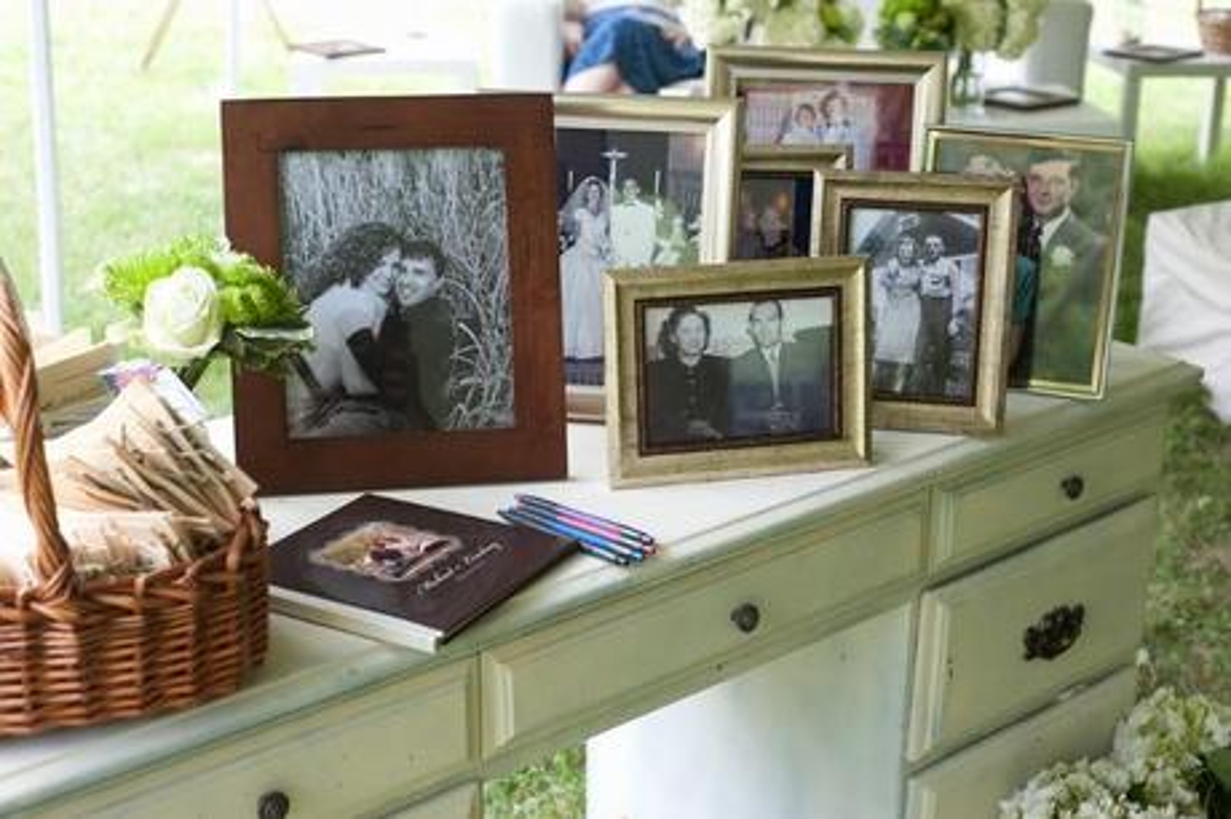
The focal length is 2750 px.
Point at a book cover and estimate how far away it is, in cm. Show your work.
Pixel: (405, 568)
Opposite edges: (271, 576), (574, 547)
Apparent size = sqrt((574 - 271)^2 + (576 - 547)^2) = 304 px
Actual size: about 24.7 cm
Depth = focal length * actual size / apparent size = 2750 * 24.7 / 304 = 223.4 cm
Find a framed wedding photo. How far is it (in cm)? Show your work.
Pixel: (402, 290)
Opposite edges: (378, 97), (426, 483)
Apparent size = sqrt((426 - 378)^2 + (483 - 97)^2) = 389 px
Actual size: about 33.5 cm
Depth = focal length * actual size / apparent size = 2750 * 33.5 / 389 = 236.8 cm
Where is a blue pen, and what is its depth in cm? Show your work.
Pixel: (584, 515)
Opposite edges: (515, 496), (651, 539)
Apparent size = sqrt((651 - 515)^2 + (539 - 496)^2) = 143 px
Actual size: about 12.1 cm
Depth = focal length * actual size / apparent size = 2750 * 12.1 / 143 = 232.7 cm
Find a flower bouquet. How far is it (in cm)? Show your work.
Pixel: (210, 306)
Opposite edges: (100, 271), (311, 341)
Apparent size = sqrt((311 - 100)^2 + (341 - 271)^2) = 222 px
Actual size: about 18.0 cm
Depth = focal length * actual size / apparent size = 2750 * 18.0 / 222 = 223.0 cm
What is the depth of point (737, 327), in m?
2.451
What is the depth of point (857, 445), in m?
2.488
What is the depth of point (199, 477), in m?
2.072
